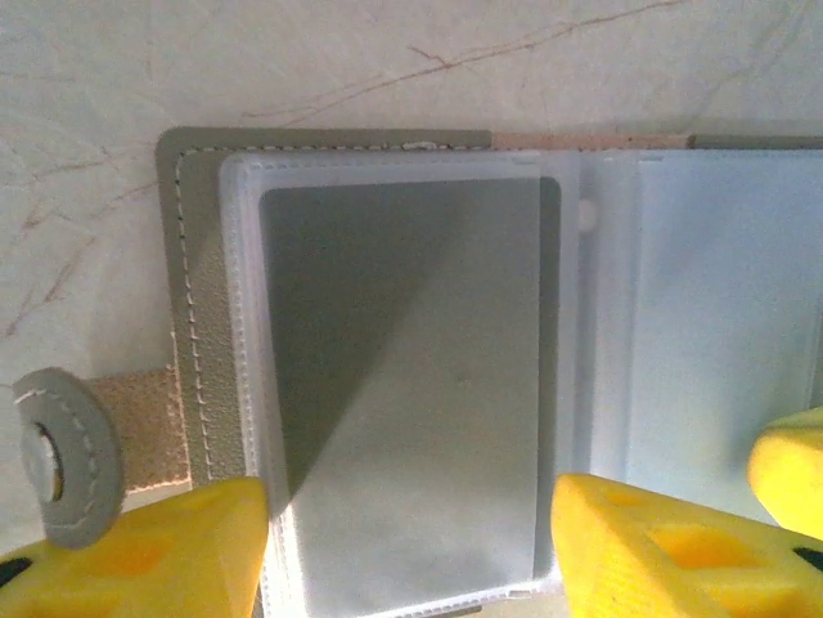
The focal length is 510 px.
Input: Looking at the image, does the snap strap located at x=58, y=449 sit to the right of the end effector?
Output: No.
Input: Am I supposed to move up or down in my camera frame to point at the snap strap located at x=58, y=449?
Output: up
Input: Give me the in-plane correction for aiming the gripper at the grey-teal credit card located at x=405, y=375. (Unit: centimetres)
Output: 0.0 left; 2.1 up
